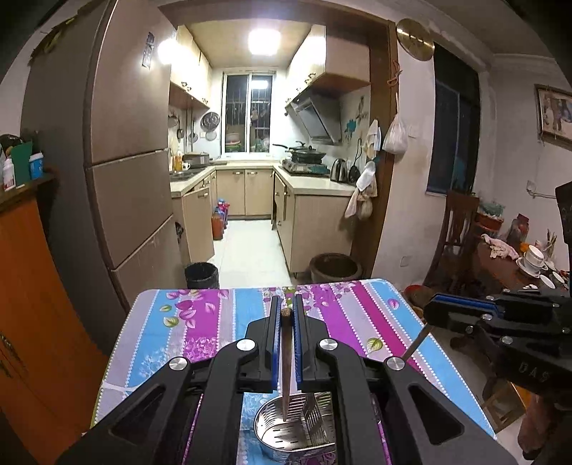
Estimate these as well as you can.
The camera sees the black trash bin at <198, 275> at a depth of 1.548m.
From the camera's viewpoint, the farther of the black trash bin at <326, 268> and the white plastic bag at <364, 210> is the black trash bin.
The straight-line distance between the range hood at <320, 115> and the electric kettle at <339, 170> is 0.600m.
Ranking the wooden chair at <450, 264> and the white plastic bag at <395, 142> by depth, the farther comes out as the wooden chair.
